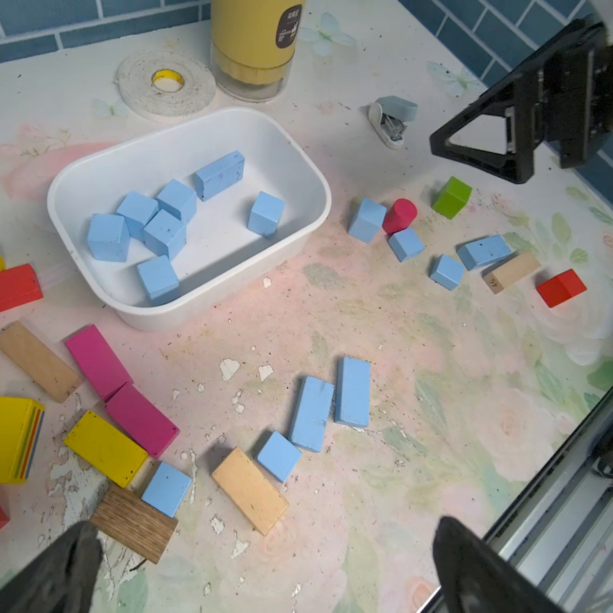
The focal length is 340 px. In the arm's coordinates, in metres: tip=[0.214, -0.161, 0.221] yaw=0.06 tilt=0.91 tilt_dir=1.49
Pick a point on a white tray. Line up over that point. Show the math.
White tray: at (226, 256)
Where the gripper would land: (218, 504)
Error right in the picture ≈ -0.005 m (measured in the arm's xy plane; from this camera angle, the point appears right of the landing spot)
Error up in the picture ≈ 0.224 m
Picture right, in the arm's axes = (cos(yaw), sin(yaw)) = (cos(0.06), sin(0.06)) = (0.998, 0.060)
Picture up, in the arm's axes = (-sin(yaw), cos(yaw)) = (-0.060, 0.998)
Move = error right · picture right + error up · picture up = -0.005 · (0.998, 0.060) + 0.224 · (-0.060, 0.998) = (-0.018, 0.223) m
Target = tip + move = (0.214, -0.161) + (-0.018, 0.223) = (0.196, 0.062) m
Length of the move = √((-0.018)² + 0.223²) = 0.224 m
Lined up already (within 0.02 m)? 0.224 ≥ 0.02, so no
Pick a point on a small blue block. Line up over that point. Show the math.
Small blue block: at (280, 456)
Where the gripper would land: (218, 504)
Error right in the picture ≈ 0.049 m
Error up in the picture ≈ 0.033 m
Picture right, in the arm's axes = (cos(yaw), sin(yaw)) = (cos(0.06), sin(0.06)) = (0.998, 0.060)
Picture up, in the arm's axes = (-sin(yaw), cos(yaw)) = (-0.060, 0.998)
Move = error right · picture right + error up · picture up = 0.049 · (0.998, 0.060) + 0.033 · (-0.060, 0.998) = (0.047, 0.036) m
Target = tip + move = (0.214, -0.161) + (0.047, 0.036) = (0.261, -0.125) m
Length of the move = √(0.047² + 0.036²) = 0.059 m
Lined up already (within 0.02 m)? 0.059 ≥ 0.02, so no
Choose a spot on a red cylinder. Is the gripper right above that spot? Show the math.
Red cylinder: at (403, 213)
Where the gripper would land: (218, 504)
Error right in the picture ≈ 0.197 m
Error up in the picture ≈ 0.285 m
Picture right, in the arm's axes = (cos(yaw), sin(yaw)) = (cos(0.06), sin(0.06)) = (0.998, 0.060)
Picture up, in the arm's axes = (-sin(yaw), cos(yaw)) = (-0.060, 0.998)
Move = error right · picture right + error up · picture up = 0.197 · (0.998, 0.060) + 0.285 · (-0.060, 0.998) = (0.180, 0.296) m
Target = tip + move = (0.214, -0.161) + (0.180, 0.296) = (0.394, 0.135) m
Length of the move = √(0.180² + 0.296²) = 0.346 m
Lined up (within 0.02 m)? 0.346 ≥ 0.02, so no
